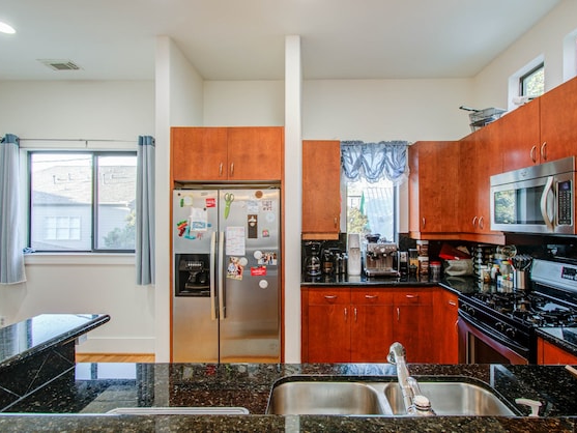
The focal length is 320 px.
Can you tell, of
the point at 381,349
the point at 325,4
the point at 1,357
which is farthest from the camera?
the point at 381,349

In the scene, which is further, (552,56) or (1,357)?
(552,56)

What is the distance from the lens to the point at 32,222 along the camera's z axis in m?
3.81

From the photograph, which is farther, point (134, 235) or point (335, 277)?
point (134, 235)

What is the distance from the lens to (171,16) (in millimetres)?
2496

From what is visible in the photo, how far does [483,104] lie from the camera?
3.26m

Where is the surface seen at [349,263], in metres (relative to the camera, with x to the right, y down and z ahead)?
(0.62, 0.48, 3.18)

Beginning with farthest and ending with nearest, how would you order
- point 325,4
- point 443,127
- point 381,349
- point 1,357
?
point 443,127, point 381,349, point 325,4, point 1,357

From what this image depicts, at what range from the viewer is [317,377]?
1.08m

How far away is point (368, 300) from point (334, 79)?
7.88 ft

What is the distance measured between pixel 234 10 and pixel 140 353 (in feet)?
11.6

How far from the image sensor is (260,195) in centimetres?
272

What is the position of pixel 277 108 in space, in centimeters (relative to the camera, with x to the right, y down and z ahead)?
(-12, -121, 357)

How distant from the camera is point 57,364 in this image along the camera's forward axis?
114cm

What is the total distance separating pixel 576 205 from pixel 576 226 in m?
0.10

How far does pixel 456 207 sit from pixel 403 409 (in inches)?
96.2

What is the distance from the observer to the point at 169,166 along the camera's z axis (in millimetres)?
2836

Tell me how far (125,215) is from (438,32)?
3668mm

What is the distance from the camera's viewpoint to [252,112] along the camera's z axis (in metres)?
3.59

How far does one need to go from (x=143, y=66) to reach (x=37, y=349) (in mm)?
3109

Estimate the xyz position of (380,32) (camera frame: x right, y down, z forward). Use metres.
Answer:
(0.77, -1.54, 2.64)

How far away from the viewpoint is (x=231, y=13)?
245 centimetres
